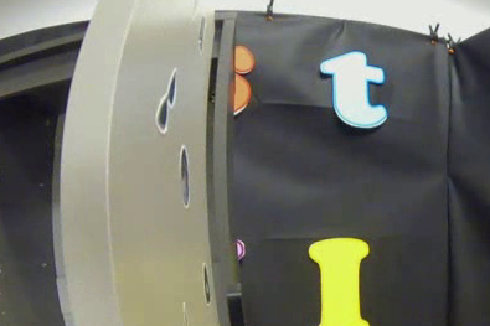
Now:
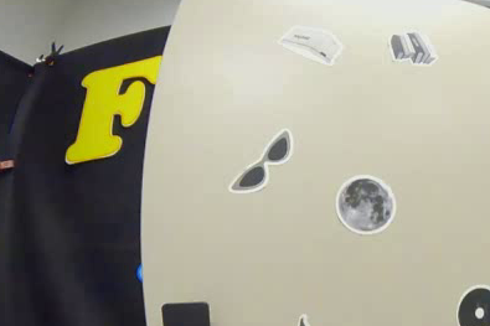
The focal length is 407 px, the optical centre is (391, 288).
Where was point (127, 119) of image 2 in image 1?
out of view
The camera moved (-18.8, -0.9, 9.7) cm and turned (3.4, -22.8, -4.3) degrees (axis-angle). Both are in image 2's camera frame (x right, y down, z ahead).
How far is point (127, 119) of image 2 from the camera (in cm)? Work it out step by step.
In image 1: out of view, so can't triangulate
Depth by eye: about 76.6 cm
